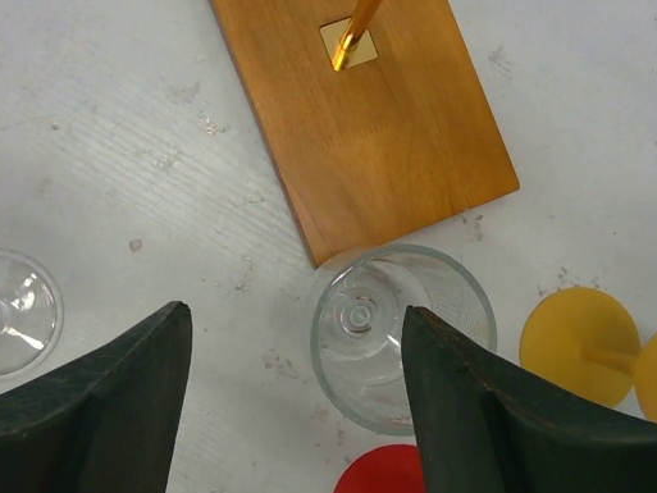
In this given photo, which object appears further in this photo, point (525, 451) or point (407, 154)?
point (407, 154)

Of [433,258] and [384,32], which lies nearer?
[433,258]

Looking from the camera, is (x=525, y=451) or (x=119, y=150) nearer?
(x=525, y=451)

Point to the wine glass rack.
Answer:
(369, 131)

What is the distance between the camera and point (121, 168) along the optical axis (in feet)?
0.965

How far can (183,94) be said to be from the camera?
30.0cm

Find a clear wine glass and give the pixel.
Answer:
[392, 337]

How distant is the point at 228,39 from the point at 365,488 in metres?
0.252

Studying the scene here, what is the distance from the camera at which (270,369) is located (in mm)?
303

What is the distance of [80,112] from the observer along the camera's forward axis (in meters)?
0.292

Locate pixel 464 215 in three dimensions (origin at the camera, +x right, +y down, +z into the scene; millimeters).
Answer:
(77, -18, 321)

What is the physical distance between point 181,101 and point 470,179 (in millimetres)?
162

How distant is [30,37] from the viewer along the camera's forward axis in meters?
0.289

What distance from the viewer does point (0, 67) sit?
0.940 ft

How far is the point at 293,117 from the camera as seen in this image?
0.946 feet

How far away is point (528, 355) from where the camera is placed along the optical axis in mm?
323

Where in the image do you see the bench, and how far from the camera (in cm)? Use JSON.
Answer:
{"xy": [23, 92], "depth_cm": 28.8}

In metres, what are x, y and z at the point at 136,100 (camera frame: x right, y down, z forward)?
(-0.104, -0.079, 0.296)

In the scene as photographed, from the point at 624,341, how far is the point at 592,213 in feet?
0.252

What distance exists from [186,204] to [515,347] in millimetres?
203
